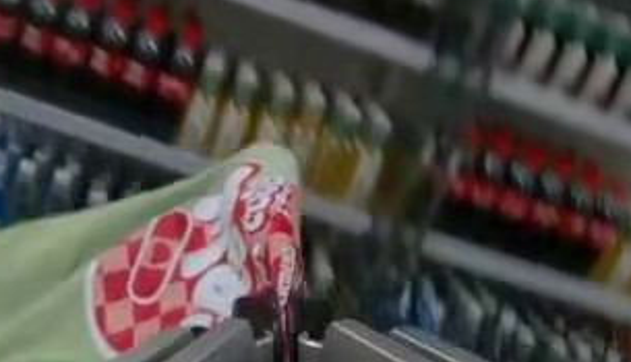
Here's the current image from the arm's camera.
Prompt: Looking at this photo, what's the depth of the spot at pixel <462, 276>? [meters] Round it.
Response: 1.7 m

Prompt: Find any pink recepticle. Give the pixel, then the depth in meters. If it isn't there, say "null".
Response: null

